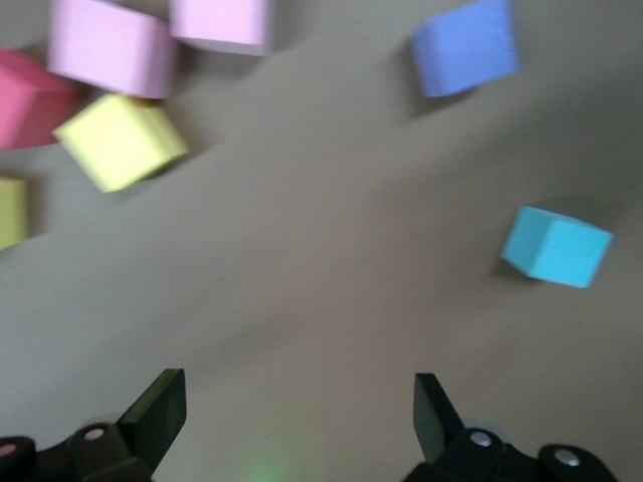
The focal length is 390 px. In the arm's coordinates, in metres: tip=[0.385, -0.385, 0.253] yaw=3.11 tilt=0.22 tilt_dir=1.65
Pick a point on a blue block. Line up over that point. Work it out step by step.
Blue block: at (558, 245)
Spot straight below the gripper: (308, 229)
Error right in the image ≈ 0.236 m
Error up in the image ≈ -0.007 m
Image right, in the arm's axes = (cos(yaw), sin(yaw)) = (cos(3.11), sin(3.11)) = (-1.000, 0.032)
Image up, in the arm's axes = (-sin(yaw), cos(yaw)) = (-0.032, -1.000)
Move = error right × image right + error up × image up = 0.236 × (-1.000, 0.032) + (-0.007) × (-0.032, -1.000) = (-0.236, 0.015) m
New position = tip + move = (0.385, -0.385) + (-0.236, 0.015) = (0.149, -0.370) m
Distance to move = √((-0.236)² + 0.015²) = 0.236 m
Already lined up (within 0.02 m)? 0.236 ≥ 0.02, so no
